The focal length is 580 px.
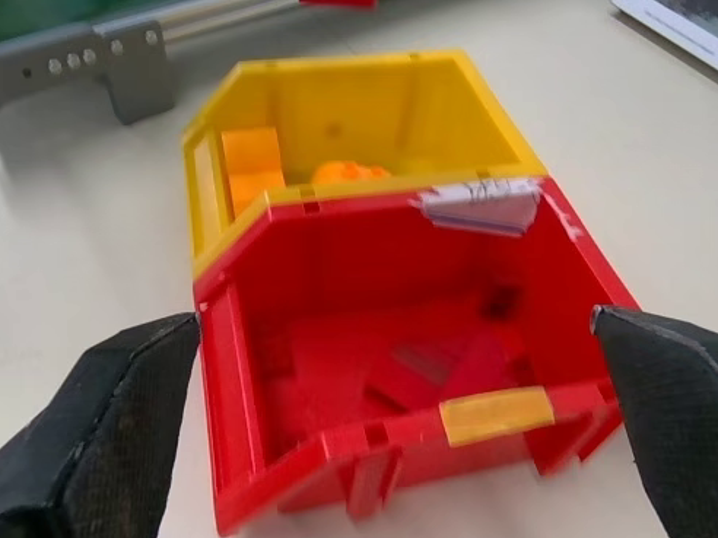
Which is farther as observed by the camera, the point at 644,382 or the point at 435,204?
the point at 435,204

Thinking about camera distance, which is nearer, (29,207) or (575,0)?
(29,207)

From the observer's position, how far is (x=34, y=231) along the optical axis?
1.093 feet

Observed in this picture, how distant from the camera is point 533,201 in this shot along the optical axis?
11.04 inches

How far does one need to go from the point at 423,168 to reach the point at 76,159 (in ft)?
0.767

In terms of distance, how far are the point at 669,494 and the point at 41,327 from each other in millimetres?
295

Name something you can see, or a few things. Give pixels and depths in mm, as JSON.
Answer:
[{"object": "red bin", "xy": [318, 468], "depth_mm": 182}]

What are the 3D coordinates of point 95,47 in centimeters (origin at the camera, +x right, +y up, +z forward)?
(-16.4, 13.9, 35.3)

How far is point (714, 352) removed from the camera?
7.5cm

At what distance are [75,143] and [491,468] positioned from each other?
13.22 inches

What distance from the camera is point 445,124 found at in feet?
1.209

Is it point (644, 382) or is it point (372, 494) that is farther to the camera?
point (372, 494)

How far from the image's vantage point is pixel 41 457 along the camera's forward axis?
60mm

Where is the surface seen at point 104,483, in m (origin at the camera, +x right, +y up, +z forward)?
(-0.029, -0.024, 0.064)

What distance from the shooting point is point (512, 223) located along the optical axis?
0.288 metres

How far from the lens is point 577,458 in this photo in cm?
26.6

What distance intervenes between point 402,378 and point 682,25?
49.4 cm

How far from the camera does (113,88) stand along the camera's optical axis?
0.381m
